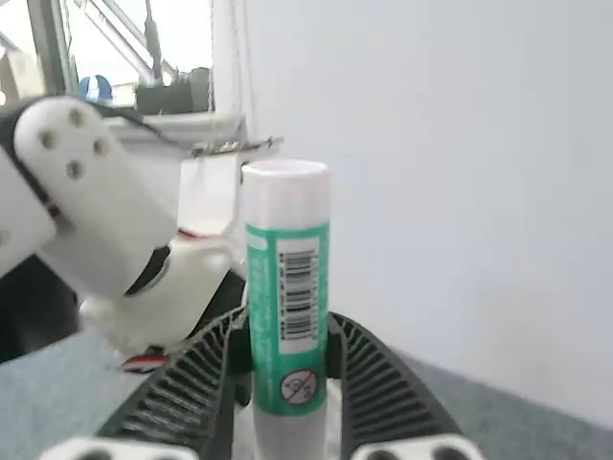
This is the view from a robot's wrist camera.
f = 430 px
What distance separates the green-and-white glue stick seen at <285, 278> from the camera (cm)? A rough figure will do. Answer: I'd estimate 10 cm.
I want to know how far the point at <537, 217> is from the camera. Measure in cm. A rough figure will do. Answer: Roughly 41 cm.
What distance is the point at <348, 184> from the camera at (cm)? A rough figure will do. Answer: It's 54 cm away.
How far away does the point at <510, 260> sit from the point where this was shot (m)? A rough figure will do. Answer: About 0.44 m from the camera.
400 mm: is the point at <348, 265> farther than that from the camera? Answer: yes
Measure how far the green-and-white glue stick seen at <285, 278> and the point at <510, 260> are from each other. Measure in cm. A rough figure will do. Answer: About 40 cm, straight-line.
